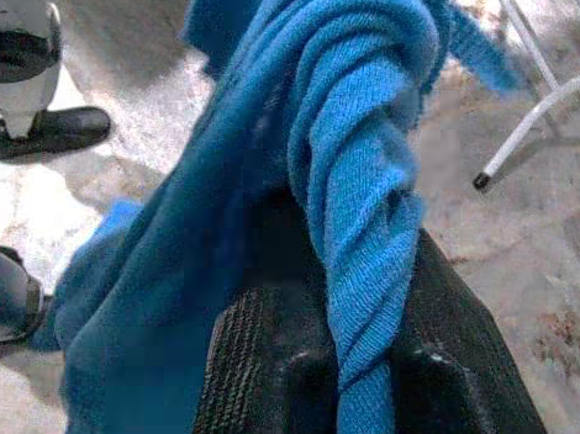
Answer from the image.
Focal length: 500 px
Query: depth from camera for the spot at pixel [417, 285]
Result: 62 mm, roughly.
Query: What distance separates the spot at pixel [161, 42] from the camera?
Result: The spot at pixel [161, 42] sits about 892 mm away.
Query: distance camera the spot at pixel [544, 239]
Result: It's roughly 1026 mm from the lens.
